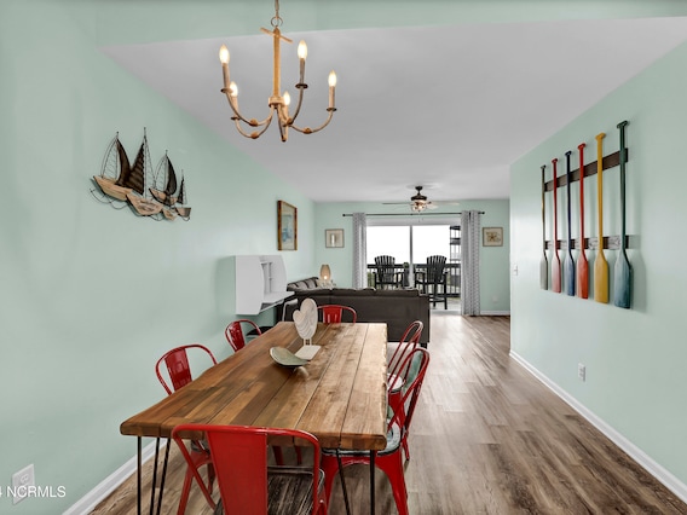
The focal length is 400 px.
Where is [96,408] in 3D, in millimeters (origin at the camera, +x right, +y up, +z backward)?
(-1301, -792, -2127)

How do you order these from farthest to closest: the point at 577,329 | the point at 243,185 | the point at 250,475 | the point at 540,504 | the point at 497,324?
the point at 497,324 → the point at 243,185 → the point at 577,329 → the point at 540,504 → the point at 250,475

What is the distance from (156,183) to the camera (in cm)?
267

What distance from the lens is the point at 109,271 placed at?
2.22 m

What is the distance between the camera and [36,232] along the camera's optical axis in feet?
5.87

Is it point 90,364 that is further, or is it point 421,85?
point 421,85

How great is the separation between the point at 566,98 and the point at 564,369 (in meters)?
2.23

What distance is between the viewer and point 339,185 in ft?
21.0

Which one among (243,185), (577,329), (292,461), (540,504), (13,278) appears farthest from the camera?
(243,185)

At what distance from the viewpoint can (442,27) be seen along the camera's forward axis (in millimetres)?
1974

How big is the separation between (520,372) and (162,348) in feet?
11.4

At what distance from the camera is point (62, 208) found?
192 centimetres

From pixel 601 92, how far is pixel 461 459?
2619mm

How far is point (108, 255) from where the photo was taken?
7.26 ft

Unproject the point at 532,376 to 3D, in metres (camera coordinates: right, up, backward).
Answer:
(1.93, -1.21, -4.09)

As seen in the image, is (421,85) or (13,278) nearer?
(13,278)

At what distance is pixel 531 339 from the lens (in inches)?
169

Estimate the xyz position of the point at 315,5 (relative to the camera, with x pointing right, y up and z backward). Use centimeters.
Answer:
(-14, 127, -202)

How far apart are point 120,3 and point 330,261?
682 cm

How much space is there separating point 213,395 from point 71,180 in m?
1.29

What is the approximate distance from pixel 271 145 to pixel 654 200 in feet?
10.5

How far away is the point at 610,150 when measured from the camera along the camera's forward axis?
9.18ft

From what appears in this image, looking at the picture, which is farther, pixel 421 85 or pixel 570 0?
pixel 421 85
